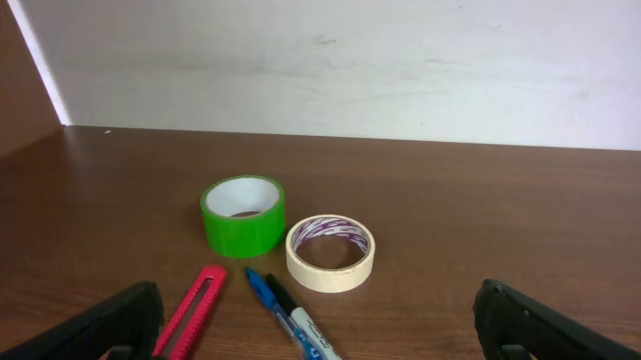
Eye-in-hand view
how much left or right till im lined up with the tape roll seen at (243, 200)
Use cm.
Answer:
9.3cm left
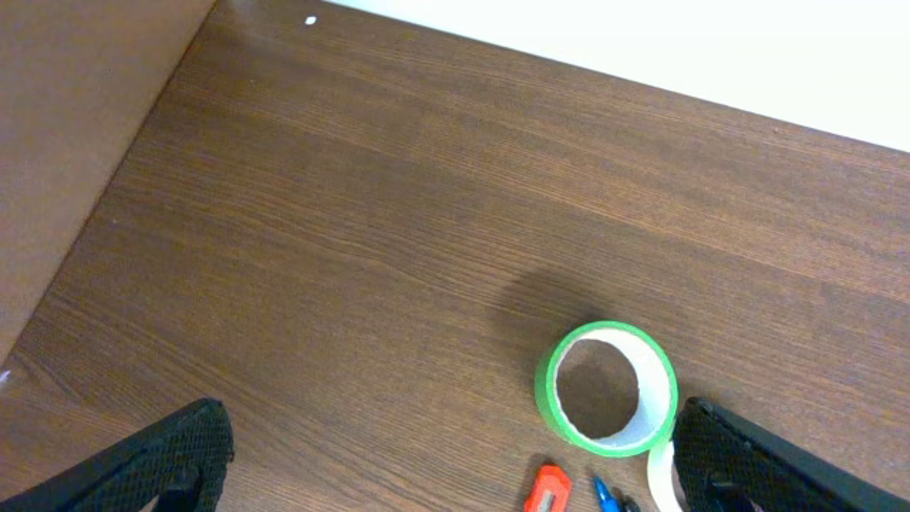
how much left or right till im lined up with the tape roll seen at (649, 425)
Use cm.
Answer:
13.5cm right
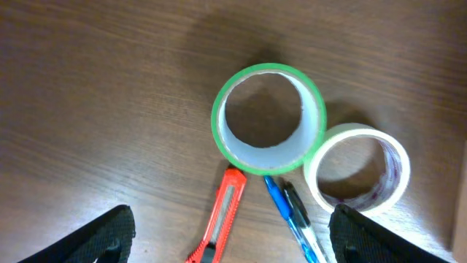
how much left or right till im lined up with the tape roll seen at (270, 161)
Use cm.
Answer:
3.3cm right
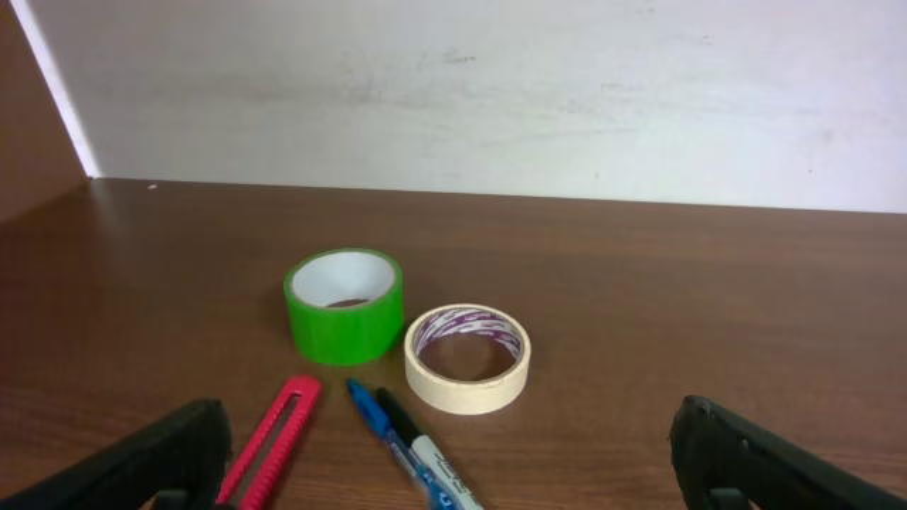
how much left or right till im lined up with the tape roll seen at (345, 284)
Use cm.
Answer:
9.3cm left
